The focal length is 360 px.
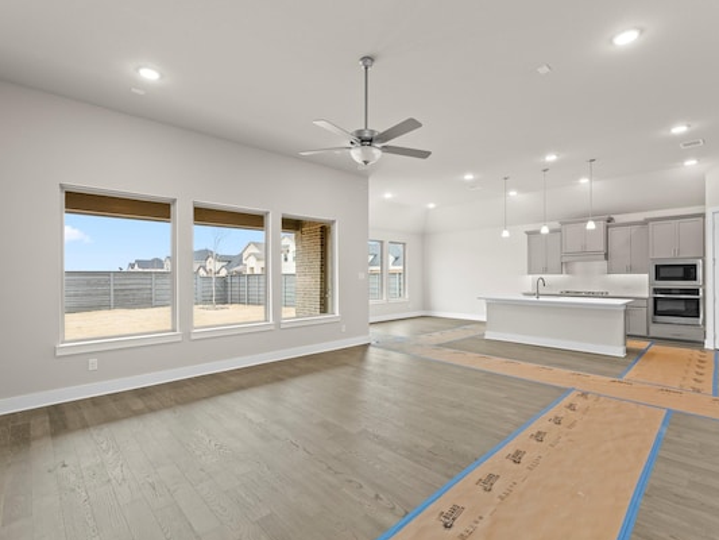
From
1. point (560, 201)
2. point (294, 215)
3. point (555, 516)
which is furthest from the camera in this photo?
point (560, 201)

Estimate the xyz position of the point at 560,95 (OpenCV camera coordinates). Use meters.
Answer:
(2.20, -1.90, 3.94)

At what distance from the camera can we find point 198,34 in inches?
118

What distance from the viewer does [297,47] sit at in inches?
125

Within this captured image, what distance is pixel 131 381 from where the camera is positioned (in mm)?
4314

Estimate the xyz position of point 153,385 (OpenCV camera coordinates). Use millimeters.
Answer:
(-2496, 1400, 4438)

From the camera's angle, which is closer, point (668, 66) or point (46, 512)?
point (46, 512)

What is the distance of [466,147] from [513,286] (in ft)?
18.2

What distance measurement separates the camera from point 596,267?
855cm

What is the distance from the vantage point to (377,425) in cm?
322

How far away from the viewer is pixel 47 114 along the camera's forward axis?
391 centimetres

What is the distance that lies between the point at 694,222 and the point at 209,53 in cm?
861

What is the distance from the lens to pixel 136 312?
466cm

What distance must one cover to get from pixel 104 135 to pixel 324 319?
12.9 ft

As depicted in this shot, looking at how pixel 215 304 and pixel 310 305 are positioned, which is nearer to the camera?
pixel 215 304

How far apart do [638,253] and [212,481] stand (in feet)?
29.1

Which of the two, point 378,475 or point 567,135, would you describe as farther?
point 567,135

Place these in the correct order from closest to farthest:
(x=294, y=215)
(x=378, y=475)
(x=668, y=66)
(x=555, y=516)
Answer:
(x=555, y=516) → (x=378, y=475) → (x=668, y=66) → (x=294, y=215)

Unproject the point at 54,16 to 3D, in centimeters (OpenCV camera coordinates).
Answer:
(-228, -189, 280)

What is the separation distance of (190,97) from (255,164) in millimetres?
1567

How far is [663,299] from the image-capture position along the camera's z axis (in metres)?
7.25

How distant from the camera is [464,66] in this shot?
3.42 m

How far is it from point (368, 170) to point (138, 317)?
4.41 m
